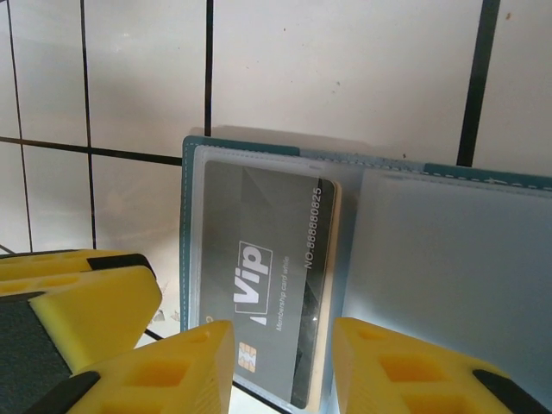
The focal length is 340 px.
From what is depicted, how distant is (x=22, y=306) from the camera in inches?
3.41

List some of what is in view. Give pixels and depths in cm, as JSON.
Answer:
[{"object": "tan card", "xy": [331, 250], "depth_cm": 10.9}, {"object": "dark grey VIP card", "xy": [260, 234], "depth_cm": 12.3}]

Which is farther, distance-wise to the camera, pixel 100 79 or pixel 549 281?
pixel 100 79

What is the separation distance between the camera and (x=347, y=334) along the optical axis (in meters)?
0.078

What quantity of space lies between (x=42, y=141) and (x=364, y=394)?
0.265m

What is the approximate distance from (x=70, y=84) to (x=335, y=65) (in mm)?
177

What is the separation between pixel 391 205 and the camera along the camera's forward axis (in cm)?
9.7

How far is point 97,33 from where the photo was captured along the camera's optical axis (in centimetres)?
18.3

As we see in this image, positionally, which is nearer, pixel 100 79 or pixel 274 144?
pixel 274 144

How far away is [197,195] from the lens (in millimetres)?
139

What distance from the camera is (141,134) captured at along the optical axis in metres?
0.172

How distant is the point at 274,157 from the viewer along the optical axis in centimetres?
12.2

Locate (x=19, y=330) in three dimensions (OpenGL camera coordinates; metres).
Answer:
(-0.066, -0.031, -0.087)

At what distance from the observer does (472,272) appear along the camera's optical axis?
3.46 inches

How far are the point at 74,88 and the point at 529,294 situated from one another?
23.9 cm

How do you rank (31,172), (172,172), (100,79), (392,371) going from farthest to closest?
(31,172) > (100,79) > (172,172) > (392,371)

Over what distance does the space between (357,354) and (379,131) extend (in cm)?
6.7

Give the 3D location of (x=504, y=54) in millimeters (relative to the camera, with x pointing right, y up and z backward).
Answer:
(58, 39, -85)
